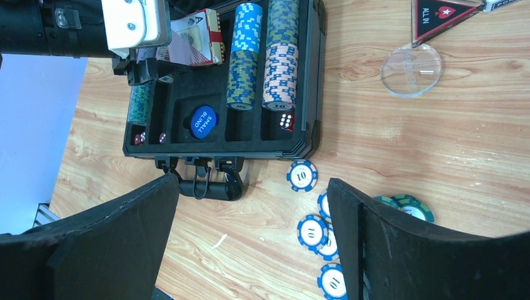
<question>Which is closer to your fingertips, the dice located at (x=287, y=117) or the blue button?</question>
<answer>The dice</answer>
